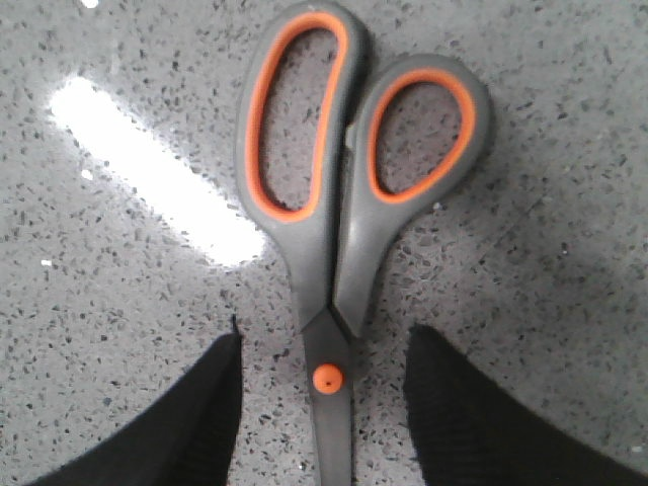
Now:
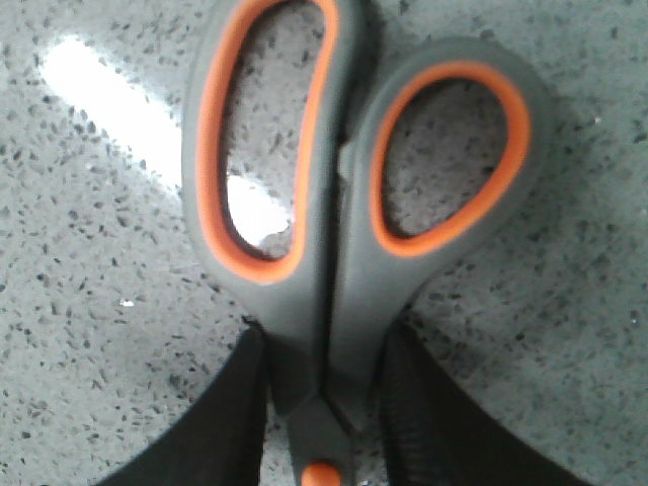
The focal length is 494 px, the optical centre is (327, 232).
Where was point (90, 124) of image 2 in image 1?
[176, 99]
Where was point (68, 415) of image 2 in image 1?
[139, 322]
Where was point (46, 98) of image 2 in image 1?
[145, 80]
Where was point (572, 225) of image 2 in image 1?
[517, 177]
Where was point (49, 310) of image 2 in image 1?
[133, 236]
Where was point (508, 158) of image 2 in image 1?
[469, 123]
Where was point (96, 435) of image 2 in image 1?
[160, 338]
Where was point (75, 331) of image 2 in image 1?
[151, 253]
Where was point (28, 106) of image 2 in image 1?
[133, 86]
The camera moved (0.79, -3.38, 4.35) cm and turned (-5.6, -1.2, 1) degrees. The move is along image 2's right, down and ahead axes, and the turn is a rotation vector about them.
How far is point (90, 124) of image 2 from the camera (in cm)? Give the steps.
Same point in image 1: (176, 99)
Lens distortion: small
With the camera's turn undone = (176, 99) rotated by (5.6, 1.2, -1) degrees = (180, 49)
Shift in x = 180 - 90 = 90 px
Pixels from centre = 180 - 327 = -147 px
Depth = (focal length * move right - pixels from centre * move ahead) / shift = (494 * 0.79 - (-147) * 4.35) / 90 = (390.26 - (-639.45)) / 90 = 1029.71 / 90 = 11.4 cm
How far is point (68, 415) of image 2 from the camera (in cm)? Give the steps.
Same point in image 1: (139, 322)
Lens distortion: small
With the camera's turn undone = (139, 322) rotated by (5.6, 1.2, -1) degrees = (154, 275)
Shift in y = 275 - 415 = -140 px
Pixels from centre = 275 - 232 = 43 px
Depth = (focal length * move down - pixels from centre * move ahead) / shift = (494 * (-3.38) - 43 * 4.35) / (-140) = (-1669.72 - 187.05) / (-140) = -1856.77 / (-140) = 13.3 cm
